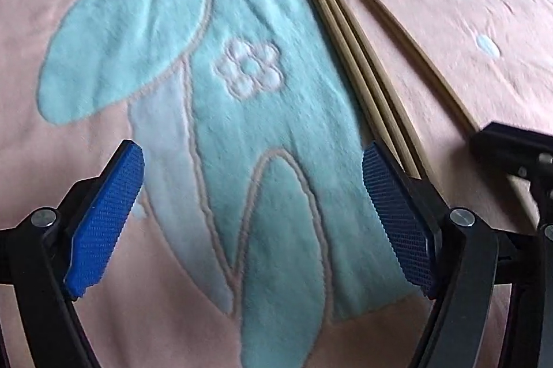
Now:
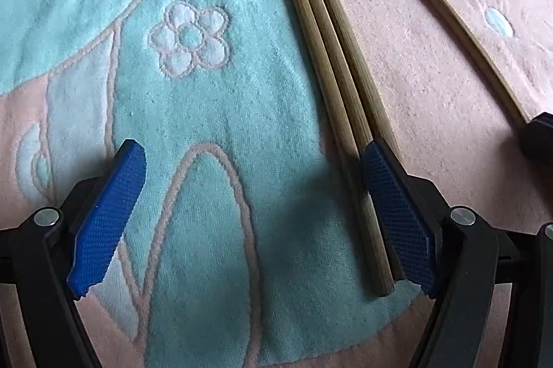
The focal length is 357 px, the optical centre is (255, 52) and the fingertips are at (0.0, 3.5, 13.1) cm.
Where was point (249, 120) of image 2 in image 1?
[307, 128]
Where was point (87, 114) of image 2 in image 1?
[171, 131]
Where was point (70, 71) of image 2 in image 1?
[148, 96]
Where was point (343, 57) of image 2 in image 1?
[374, 78]
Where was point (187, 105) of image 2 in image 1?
[257, 120]
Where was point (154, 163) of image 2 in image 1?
[236, 167]
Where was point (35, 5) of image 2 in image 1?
[102, 39]
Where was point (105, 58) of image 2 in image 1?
[179, 85]
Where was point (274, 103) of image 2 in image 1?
[324, 115]
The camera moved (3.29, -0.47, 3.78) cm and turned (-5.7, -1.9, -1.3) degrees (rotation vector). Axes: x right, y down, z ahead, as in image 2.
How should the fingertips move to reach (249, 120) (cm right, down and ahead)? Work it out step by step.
Same point in image 1: (307, 128)
Lens distortion: small
Without the rotation = (307, 128) rotated by (5.7, 1.9, 1.3) degrees = (317, 93)
Parallax in x = 317 − 249 = 68 px
Pixels from centre = 317 − 255 = 62 px
Depth = (focal length × move right − pixels from centre × move ahead) / parallax = (357 × 3.29 − 62 × 3.78) / 68 = (1174.53 − 234.36) / 68 = 940.17 / 68 = 13.8 cm
Right of the camera = (x − centre x) × depth / focal length = (249 − 255) × 13.8 / 357 = -0.2 cm
Down from the camera = (y − centre y) × depth / focal length = (120 − 52) × 13.8 / 357 = 2.6 cm
Offset = (right, down, depth) − fingertips = (-0.2, 2.6, 13.8) − (0.0, 3.5, 13.1) = (-0.2, -0.9, 0.7) cm
Between the fingers? maybe
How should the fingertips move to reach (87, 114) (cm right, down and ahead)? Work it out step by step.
Same point in image 1: (171, 131)
Lens distortion: too large to triangulate
Depth ≈ 13.2 cm
Right of the camera ≈ -6.8 cm
Down from the camera ≈ 2.6 cm
Offset = (right, down, depth) − fingertips = (-6.8, 2.6, 13.2) − (0.0, 3.5, 13.1) = (-6.8, -0.9, 0.1) cm
Between the fingers? no
